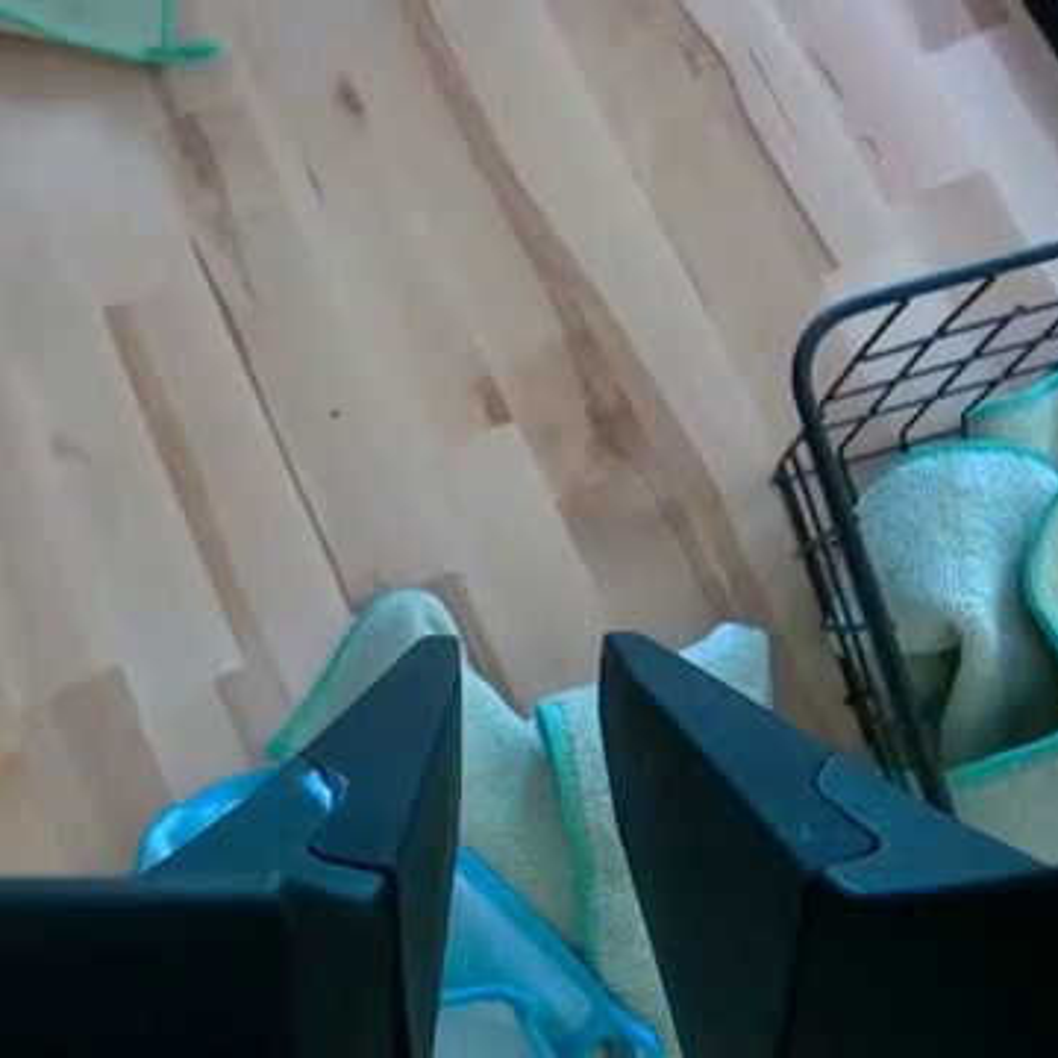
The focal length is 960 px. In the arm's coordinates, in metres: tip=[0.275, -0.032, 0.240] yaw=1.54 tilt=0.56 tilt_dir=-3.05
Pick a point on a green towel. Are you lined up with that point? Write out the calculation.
Green towel: pixel (1056, 636)
Spot straight below the gripper: (541, 708)
Offset right in the image ≈ 0.155 m
Offset up in the image ≈ 0.022 m
Image right, in the arm's axes = (cos(yaw), sin(yaw)) = (cos(1.54), sin(1.54)) = (0.031, 1.000)
Image up, in the arm's axes = (-sin(yaw), cos(yaw)) = (-1.000, 0.031)
Move = offset right * image right + offset up * image up = 0.155 * (0.031, 1.000) + 0.022 * (-1.000, 0.031) = (-0.017, 0.156) m
Target = tip + move = (0.275, -0.032) + (-0.017, 0.156) = (0.258, 0.124) m
Length of the move = sqrt((-0.017)^2 + 0.156^2) = 0.157 m
Lined up (within 0.02 m)? 0.157 >= 0.02, so no
